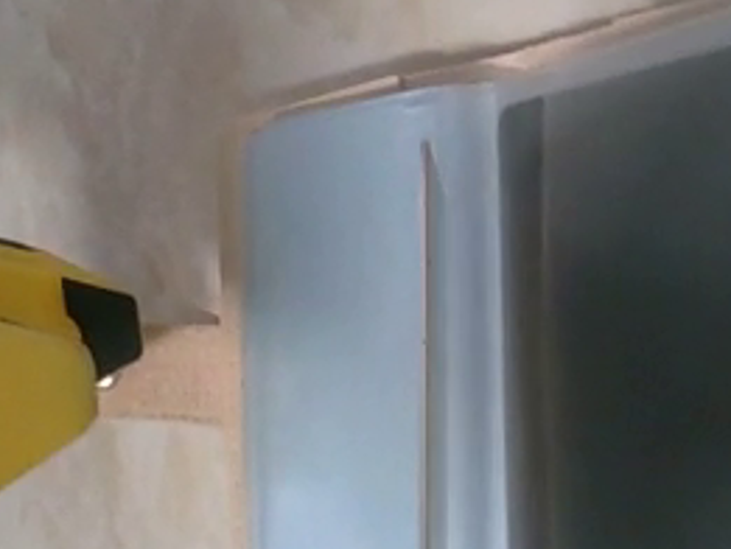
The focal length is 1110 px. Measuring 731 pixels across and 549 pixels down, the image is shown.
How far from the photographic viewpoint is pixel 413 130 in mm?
169

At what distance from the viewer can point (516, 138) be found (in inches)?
5.85

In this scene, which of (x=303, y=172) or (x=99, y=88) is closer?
(x=303, y=172)

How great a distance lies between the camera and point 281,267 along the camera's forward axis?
0.201 m

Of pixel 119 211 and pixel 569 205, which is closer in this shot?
pixel 569 205

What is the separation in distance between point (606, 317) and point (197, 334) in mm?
130

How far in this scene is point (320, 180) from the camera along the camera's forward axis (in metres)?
0.189

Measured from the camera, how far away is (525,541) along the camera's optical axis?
0.147 m

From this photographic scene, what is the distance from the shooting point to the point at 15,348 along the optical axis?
0.178 metres

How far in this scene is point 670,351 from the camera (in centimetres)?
12.4

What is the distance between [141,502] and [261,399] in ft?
0.265

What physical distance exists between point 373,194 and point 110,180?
5.04 inches

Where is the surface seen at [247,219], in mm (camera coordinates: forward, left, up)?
(215, 23, 11)

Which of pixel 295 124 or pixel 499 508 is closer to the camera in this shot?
pixel 499 508

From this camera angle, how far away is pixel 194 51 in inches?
9.74

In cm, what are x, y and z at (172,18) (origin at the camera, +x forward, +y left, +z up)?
(25.7, 4.4, 5.9)

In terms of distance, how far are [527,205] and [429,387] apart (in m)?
0.033
